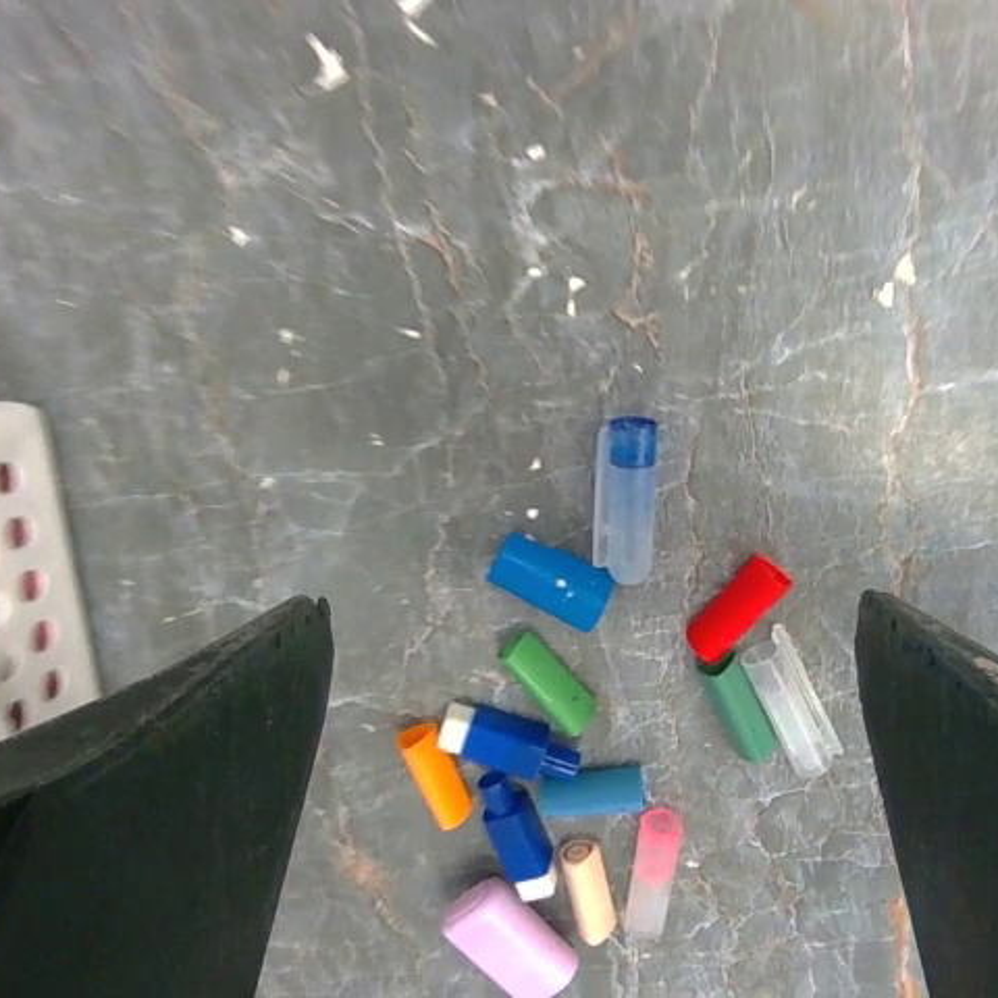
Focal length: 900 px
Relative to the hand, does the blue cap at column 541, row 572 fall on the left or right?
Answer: Left
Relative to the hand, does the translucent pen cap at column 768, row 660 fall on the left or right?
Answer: Right
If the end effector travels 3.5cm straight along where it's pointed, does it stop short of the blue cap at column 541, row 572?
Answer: Yes
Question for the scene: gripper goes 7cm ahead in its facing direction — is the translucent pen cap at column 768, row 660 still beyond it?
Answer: No
